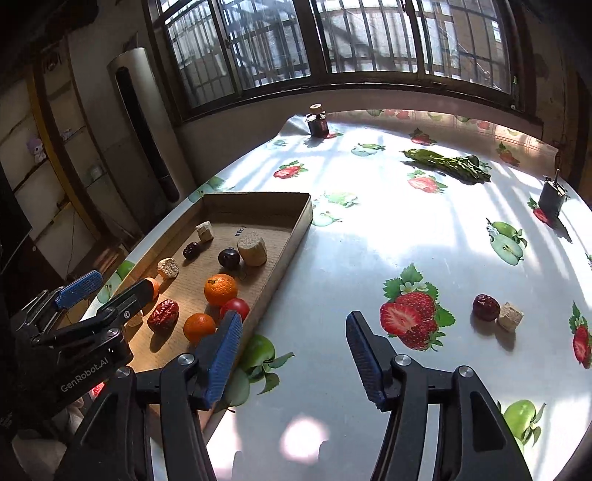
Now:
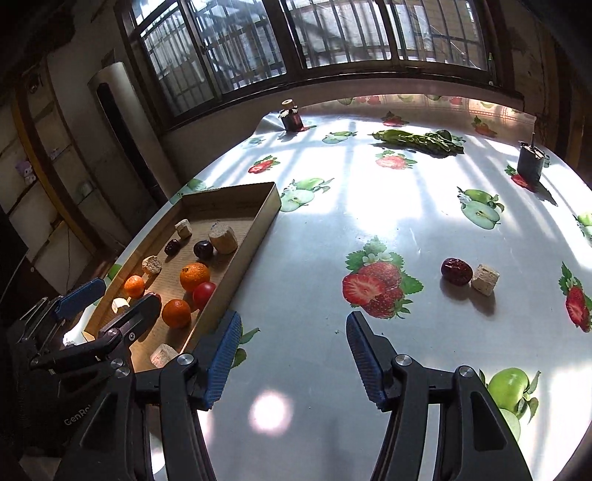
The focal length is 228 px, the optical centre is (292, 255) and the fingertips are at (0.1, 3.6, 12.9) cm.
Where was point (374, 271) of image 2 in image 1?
[411, 301]
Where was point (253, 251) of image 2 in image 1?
[284, 268]
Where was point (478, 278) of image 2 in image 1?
[505, 316]
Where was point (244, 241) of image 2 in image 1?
[280, 257]
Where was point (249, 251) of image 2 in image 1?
[282, 267]
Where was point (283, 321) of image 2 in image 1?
[318, 347]
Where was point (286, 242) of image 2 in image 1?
[320, 261]
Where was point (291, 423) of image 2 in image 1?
[325, 451]
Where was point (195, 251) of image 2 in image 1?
[220, 260]
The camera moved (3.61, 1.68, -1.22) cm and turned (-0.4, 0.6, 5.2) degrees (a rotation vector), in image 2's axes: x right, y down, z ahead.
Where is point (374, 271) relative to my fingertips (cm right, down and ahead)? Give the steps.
Same point in image 1: (411, 301)
Lens distortion: too large to triangulate
Estimated depth ≈ 20.6 cm
Right of the camera ≈ 7.8 cm
Down from the camera ≈ 1.5 cm
Offset = (right, down, depth) - fingertips = (7.8, 1.5, 20.6) - (0.1, 3.6, 12.9) = (7.7, -2.1, 7.7) cm
Between the fingers? no
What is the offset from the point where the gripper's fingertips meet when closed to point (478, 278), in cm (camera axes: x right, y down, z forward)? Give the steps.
Same point in image 1: (505, 316)
Lens distortion: too large to triangulate
Estimated depth ≈ 14.7 cm
Right of the camera ≈ 16.1 cm
Down from the camera ≈ 1.9 cm
Offset = (right, down, depth) - fingertips = (16.1, 1.9, 14.7) - (0.1, 3.6, 12.9) = (16.0, -1.7, 1.8) cm
Between the fingers? no
